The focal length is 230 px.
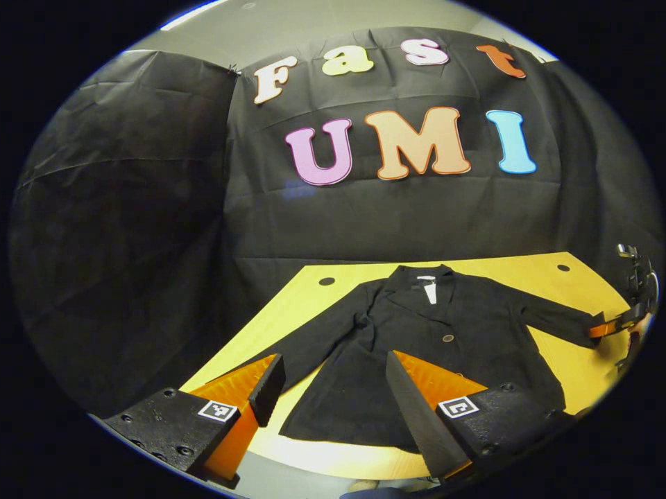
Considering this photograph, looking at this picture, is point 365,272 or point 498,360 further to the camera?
point 365,272

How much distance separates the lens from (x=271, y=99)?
30.40 inches

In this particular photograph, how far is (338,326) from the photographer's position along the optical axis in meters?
0.419

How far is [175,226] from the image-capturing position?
658mm

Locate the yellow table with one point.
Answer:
(583, 360)

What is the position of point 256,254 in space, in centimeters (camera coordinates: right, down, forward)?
(-35.9, 2.7, 98.2)

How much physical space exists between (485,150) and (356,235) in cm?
61.0

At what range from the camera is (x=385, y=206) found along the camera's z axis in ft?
2.476

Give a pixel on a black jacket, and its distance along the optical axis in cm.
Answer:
(445, 326), 34.4 cm

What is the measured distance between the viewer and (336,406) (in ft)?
0.744

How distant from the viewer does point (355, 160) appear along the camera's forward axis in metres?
0.735

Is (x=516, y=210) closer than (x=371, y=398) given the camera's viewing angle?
No

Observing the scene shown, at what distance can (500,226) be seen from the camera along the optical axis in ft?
1.960

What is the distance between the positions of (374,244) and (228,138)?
93.1 cm

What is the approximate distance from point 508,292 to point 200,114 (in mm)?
1323

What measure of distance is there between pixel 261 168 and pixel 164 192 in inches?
17.90

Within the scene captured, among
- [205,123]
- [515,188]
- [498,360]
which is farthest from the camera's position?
[205,123]

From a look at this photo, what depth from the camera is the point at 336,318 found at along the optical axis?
17.67 inches

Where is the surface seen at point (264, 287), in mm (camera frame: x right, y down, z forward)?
(-331, 207, 1011)
